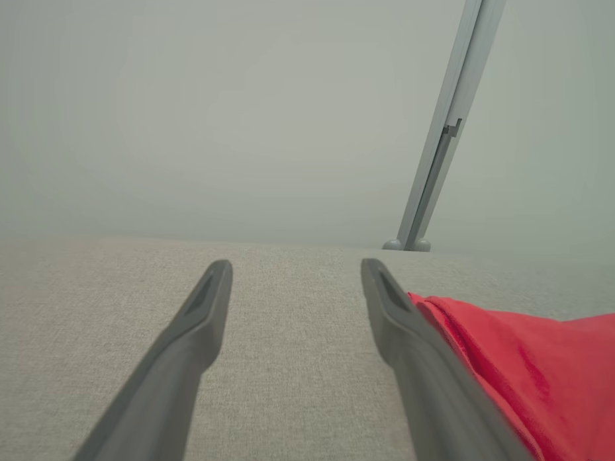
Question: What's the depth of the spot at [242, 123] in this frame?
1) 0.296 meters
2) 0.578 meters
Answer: 2)

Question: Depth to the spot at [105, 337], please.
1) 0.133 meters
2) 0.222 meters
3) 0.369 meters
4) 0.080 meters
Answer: 2)

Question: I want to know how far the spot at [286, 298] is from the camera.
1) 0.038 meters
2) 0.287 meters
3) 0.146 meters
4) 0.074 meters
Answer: 2)

